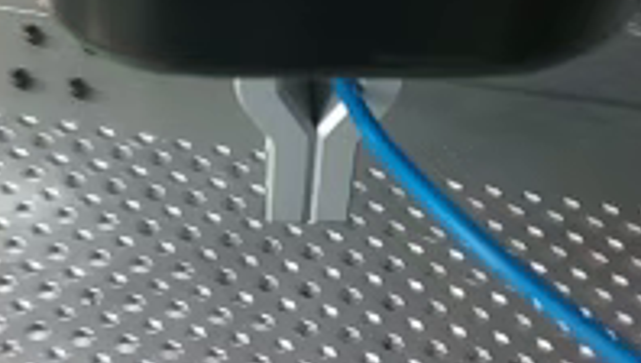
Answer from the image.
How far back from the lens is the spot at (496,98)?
0.544 m
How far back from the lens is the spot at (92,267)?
0.454 m
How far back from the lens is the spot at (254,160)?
0.500 m
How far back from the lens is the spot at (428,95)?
0.538 m
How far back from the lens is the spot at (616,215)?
0.517 m
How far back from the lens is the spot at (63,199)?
0.470 m
